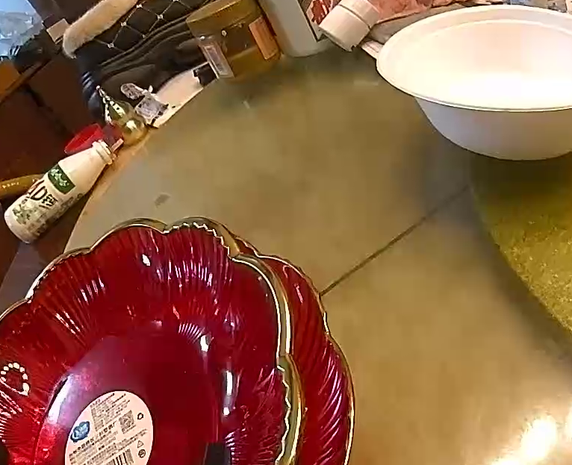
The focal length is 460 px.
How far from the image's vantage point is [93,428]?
0.15 metres

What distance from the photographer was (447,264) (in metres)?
0.24

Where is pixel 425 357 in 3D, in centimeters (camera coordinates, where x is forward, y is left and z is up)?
(20.7, -6.7, -5.7)

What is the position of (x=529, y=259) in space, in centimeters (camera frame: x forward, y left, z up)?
(20.1, -11.7, -0.7)

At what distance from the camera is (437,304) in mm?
226

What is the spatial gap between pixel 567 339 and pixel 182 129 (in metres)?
0.41

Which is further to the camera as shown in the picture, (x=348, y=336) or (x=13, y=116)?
(x=13, y=116)

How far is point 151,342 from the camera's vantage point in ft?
0.55

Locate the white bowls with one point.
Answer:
[508, 77]

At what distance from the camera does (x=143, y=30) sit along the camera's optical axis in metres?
0.57

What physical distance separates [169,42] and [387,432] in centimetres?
56.9

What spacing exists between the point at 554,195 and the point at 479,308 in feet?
0.26

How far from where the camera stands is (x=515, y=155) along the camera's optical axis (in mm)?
222

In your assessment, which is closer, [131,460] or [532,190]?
[131,460]

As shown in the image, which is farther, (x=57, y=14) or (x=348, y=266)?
(x=57, y=14)

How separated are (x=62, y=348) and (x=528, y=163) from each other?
0.870ft

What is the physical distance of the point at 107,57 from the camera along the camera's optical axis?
56.5cm

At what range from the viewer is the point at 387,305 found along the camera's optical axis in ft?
0.78
